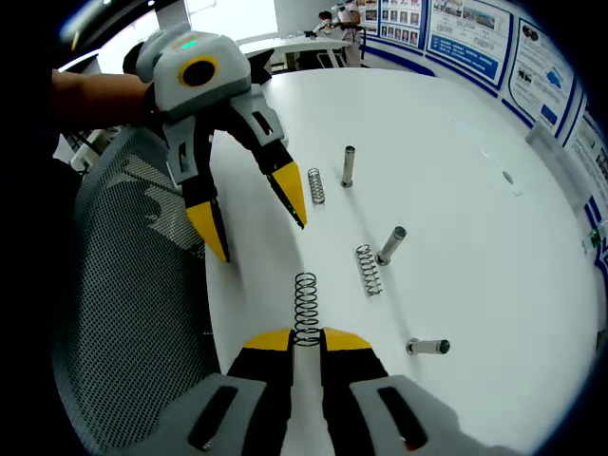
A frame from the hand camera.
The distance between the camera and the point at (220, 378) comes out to 0.049 metres.
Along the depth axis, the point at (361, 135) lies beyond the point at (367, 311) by 0.136 metres.
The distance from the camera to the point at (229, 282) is 0.199 metres.
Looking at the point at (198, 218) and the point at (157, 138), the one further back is the point at (157, 138).
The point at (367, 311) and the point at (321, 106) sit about 0.410 metres from each other.
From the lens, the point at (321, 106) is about 0.378 metres away.
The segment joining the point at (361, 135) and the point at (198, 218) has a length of 0.300 metres.
